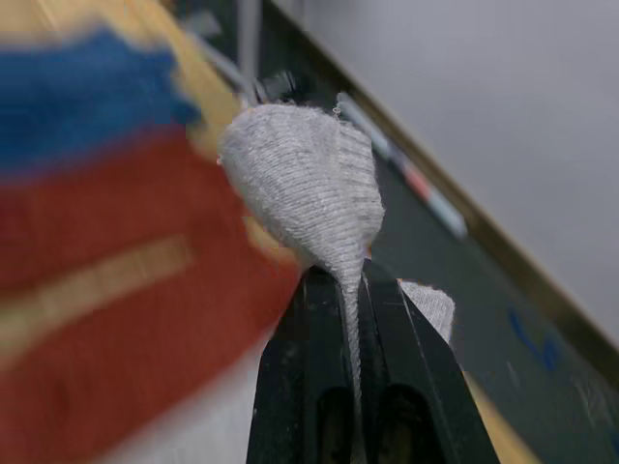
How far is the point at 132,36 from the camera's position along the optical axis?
0.338 metres

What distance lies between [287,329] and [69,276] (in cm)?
20.8

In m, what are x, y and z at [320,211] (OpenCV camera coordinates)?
(0.002, -0.004, 0.085)

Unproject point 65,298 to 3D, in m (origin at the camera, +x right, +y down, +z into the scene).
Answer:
(-0.142, 0.040, 0.217)

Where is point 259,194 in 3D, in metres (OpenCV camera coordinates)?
(-0.012, -0.008, 0.091)

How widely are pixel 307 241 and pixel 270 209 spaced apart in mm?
12

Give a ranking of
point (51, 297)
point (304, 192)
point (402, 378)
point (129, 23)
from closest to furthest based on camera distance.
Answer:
point (402, 378) → point (304, 192) → point (51, 297) → point (129, 23)

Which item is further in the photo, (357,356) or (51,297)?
(51,297)

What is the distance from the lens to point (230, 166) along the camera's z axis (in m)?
0.096

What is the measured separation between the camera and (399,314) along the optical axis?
0.229 ft

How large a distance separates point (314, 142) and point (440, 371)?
61mm

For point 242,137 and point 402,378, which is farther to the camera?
point 242,137

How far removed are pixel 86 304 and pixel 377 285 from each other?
0.671 ft

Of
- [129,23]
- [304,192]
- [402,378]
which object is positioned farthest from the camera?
[129,23]

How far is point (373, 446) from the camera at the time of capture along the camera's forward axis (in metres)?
0.061

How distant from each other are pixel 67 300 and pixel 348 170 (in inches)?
7.84

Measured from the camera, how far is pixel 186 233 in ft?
0.834

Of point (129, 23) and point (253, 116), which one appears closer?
point (253, 116)

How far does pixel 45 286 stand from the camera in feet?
0.716

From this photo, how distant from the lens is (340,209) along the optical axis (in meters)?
0.087

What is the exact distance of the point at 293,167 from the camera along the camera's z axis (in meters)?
0.089

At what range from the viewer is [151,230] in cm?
24.8

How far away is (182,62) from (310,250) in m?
0.313
